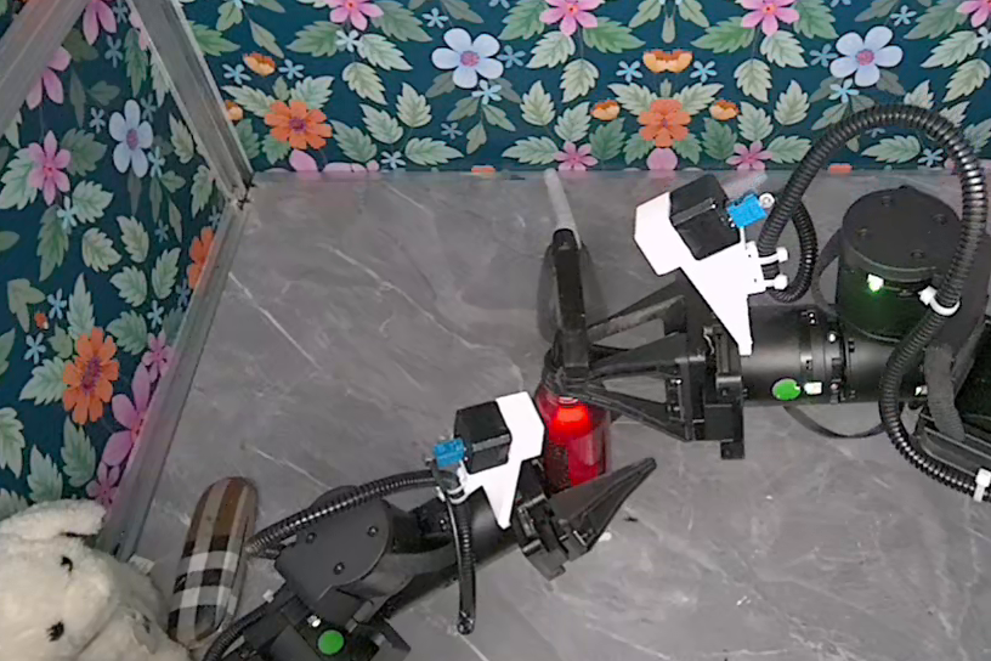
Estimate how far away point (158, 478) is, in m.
0.96
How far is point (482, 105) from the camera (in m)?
1.18
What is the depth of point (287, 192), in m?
1.23
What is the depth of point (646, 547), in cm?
90.9
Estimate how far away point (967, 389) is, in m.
0.46
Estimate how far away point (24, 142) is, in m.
0.85
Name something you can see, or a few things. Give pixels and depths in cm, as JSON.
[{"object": "white plush dog", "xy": [44, 620], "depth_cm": 67.7}, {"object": "plaid cylinder pouch", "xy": [204, 600], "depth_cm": 83.5}]
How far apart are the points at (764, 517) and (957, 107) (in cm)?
61.8
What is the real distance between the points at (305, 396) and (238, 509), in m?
0.16
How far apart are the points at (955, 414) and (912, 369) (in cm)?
3.2
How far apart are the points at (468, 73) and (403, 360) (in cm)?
37.3
